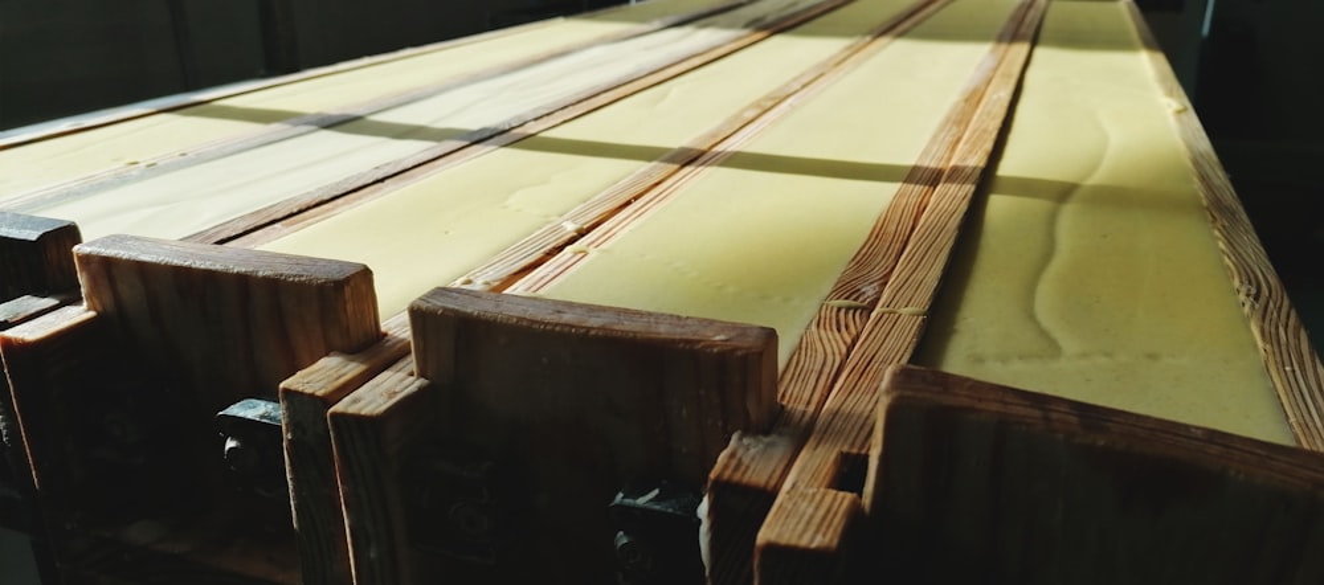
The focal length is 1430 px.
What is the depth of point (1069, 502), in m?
0.326
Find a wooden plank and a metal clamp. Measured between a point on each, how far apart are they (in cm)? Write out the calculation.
Wooden plank: at (225, 313), depth ≈ 41.7 cm
Metal clamp: at (254, 445), depth ≈ 41.9 cm
Offset in the image plane ≈ 4.0 cm
Depth offset = 41.9 - 41.7 = 0.2 cm
Straight-line distance = √(offset in the image plane² + depth offset²) = √(4.0² + 0.2²) = 4.0 cm
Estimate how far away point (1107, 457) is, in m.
0.320
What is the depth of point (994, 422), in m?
0.325
